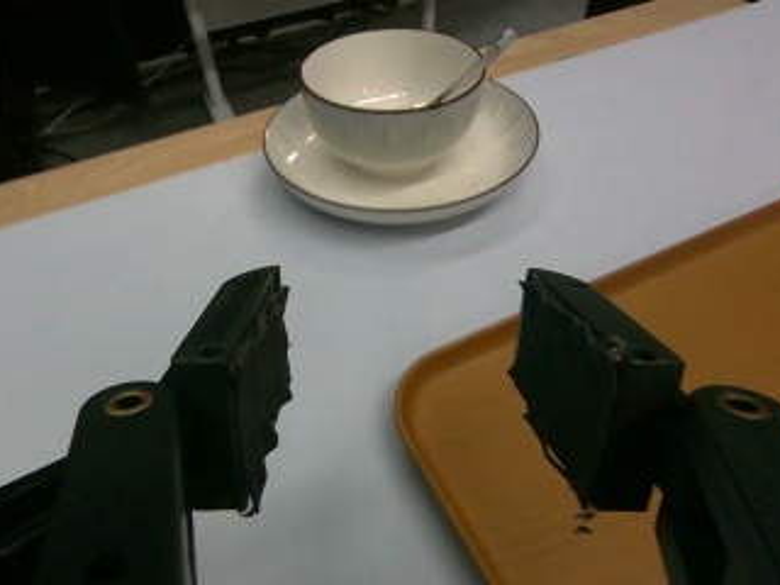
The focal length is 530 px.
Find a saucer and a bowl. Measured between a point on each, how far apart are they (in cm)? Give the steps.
Saucer: pixel (461, 181), depth: about 34.6 cm
Bowl: pixel (376, 71), depth: about 36.5 cm
Offset across the image: about 9.7 cm
Depth offset = 36.5 - 34.6 = 1.9 cm
Total distance = sqrt(offset across the image^2 + depth offset^2) = sqrt(9.7^2 + 1.9^2) = 9.9 cm
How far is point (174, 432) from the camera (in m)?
0.065
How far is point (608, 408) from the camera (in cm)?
7.5
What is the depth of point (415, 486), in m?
0.220
